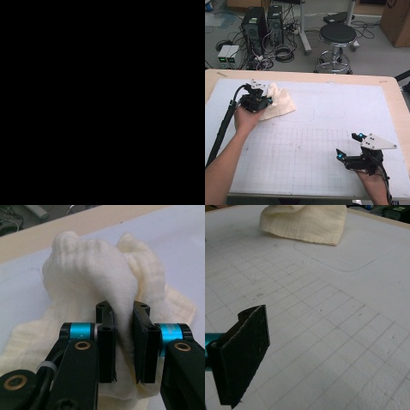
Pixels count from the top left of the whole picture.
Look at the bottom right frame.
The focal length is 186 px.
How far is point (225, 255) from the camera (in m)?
0.314
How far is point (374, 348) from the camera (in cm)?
17.4
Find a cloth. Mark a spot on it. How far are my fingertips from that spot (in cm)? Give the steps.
Where the fingertips would meet: at (338, 318), depth ≈ 11.2 cm
Cloth: at (307, 220), depth ≈ 34.5 cm
Forward = object depth - fingertip depth = 34.5 - 11.2 = 23.3 cm
Right of the fingertips ≈ -3.9 cm
Down from the fingertips ≈ -16.9 cm
Total distance = √(forward² + right² + down²) = √(23.3² + (-3.9)² + (-16.9)²) = 29.0 cm
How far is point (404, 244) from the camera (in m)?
0.337
